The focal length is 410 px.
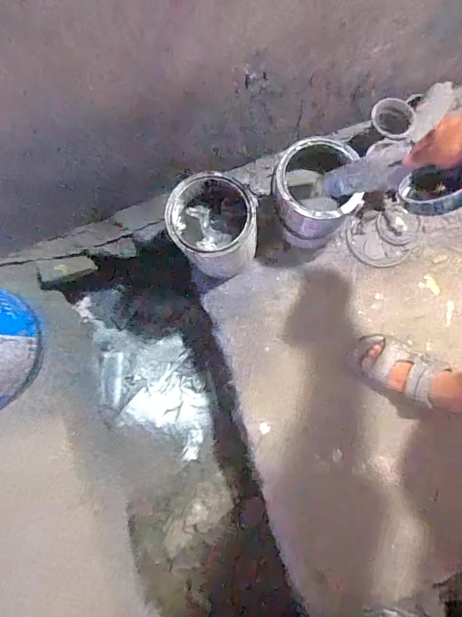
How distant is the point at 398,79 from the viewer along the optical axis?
808mm

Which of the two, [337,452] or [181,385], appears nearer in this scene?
[337,452]

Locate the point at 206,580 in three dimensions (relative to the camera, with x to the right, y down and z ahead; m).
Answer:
(-0.056, 0.656, 1.062)

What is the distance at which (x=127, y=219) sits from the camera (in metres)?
0.956

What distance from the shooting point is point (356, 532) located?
2.868 ft

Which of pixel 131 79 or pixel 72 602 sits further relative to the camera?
pixel 72 602

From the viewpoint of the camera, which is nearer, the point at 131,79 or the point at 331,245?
the point at 131,79

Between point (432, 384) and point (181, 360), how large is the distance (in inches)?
24.93

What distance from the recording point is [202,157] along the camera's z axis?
822mm

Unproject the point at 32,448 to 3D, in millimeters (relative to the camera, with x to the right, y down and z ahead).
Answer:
(-479, 335, 1052)

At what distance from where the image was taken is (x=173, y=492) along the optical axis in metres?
1.105

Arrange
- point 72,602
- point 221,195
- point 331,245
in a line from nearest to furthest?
1. point 221,195
2. point 331,245
3. point 72,602

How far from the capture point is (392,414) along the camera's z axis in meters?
0.853

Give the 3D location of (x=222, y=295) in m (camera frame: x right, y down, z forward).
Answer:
(-0.018, -0.031, 0.915)

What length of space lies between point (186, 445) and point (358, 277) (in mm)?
628

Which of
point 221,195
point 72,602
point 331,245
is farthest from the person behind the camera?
point 72,602

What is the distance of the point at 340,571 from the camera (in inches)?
33.67

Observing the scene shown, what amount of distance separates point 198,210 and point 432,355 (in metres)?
0.583

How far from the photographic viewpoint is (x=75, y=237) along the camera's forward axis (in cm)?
97.1

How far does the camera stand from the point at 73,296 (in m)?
1.230

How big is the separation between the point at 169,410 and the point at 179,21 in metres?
0.896

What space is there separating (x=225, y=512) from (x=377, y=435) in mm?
475

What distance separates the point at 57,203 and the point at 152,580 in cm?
91.4
